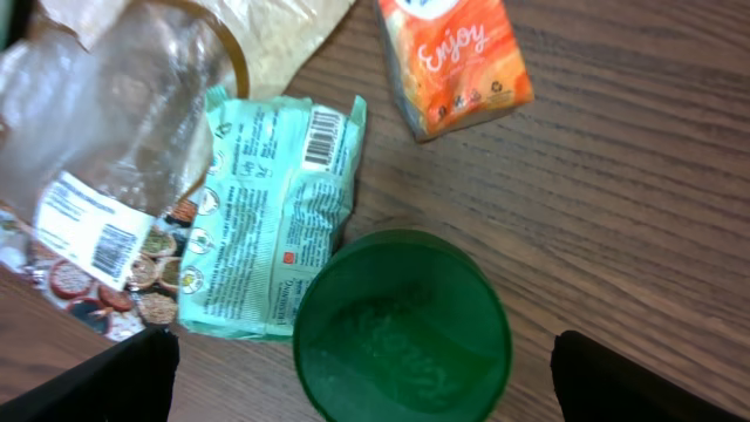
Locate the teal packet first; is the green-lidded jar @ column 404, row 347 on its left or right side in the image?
right
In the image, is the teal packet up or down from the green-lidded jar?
up
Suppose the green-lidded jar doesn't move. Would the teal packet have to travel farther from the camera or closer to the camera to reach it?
closer
